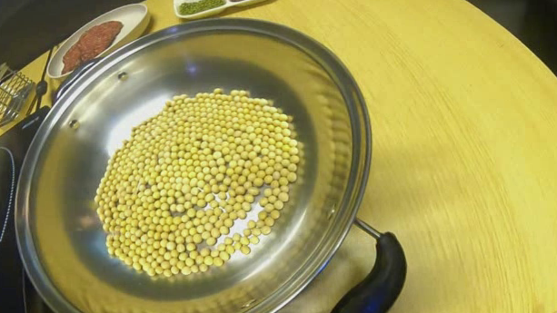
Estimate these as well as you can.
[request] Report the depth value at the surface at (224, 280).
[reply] 15.4 centimetres.
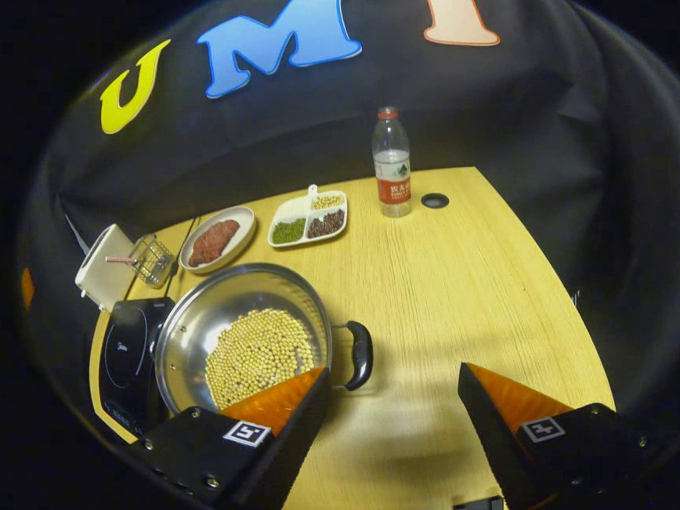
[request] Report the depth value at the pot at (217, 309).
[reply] 36.4 centimetres.
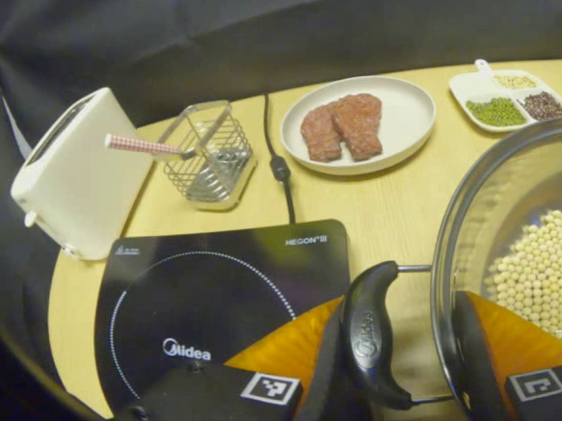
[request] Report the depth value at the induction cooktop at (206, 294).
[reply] 25.5 centimetres.
